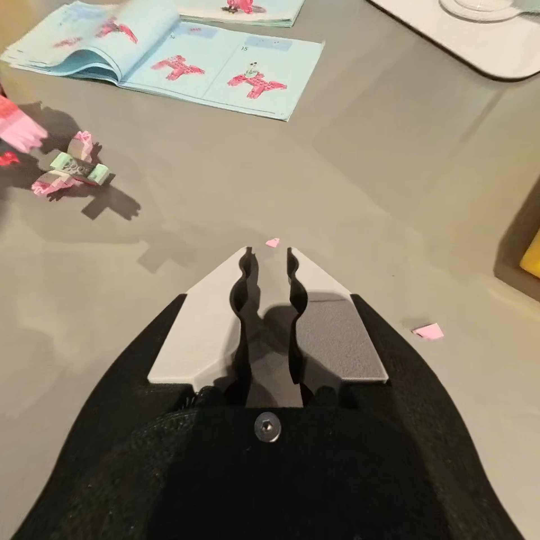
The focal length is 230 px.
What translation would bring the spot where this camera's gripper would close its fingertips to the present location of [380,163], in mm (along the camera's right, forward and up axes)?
(93, 35, 75)

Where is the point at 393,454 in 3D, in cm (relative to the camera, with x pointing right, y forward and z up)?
(2.5, 4.6, -3.7)

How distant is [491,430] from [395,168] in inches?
7.13

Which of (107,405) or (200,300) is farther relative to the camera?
(200,300)

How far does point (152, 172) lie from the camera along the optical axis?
20.2 cm

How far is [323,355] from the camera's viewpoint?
7.0cm

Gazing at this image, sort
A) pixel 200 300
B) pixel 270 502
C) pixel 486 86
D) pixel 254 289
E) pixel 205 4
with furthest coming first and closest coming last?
pixel 205 4, pixel 486 86, pixel 254 289, pixel 200 300, pixel 270 502

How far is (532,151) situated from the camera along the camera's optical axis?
18.3 centimetres

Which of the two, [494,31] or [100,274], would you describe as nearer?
[100,274]

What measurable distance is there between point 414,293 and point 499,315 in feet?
0.164

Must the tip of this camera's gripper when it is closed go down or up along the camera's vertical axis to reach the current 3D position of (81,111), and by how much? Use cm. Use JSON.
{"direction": "up", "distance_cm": 15.3}

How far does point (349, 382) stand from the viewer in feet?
0.207

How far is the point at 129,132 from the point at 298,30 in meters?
0.228

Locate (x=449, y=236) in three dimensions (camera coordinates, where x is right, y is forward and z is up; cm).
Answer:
(12.8, 16.2, 2.4)

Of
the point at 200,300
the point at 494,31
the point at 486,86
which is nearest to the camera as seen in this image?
the point at 200,300

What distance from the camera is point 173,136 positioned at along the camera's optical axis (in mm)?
216

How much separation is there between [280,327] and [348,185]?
0.125 meters

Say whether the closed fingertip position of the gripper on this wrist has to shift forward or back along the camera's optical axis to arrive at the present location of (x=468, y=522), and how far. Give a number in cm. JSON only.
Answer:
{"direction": "back", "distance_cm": 11.5}

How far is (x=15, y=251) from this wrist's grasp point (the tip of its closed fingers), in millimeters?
206

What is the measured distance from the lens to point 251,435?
4.9cm

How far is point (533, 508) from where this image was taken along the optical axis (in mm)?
109

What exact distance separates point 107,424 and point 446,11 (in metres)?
0.443

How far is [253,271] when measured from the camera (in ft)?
0.533

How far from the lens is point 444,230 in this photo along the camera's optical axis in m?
0.164

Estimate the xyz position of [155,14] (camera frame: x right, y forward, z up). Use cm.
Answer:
(-12.9, 25.6, 28.9)

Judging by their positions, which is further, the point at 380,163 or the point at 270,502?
the point at 380,163

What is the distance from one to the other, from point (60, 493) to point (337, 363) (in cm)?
6.7
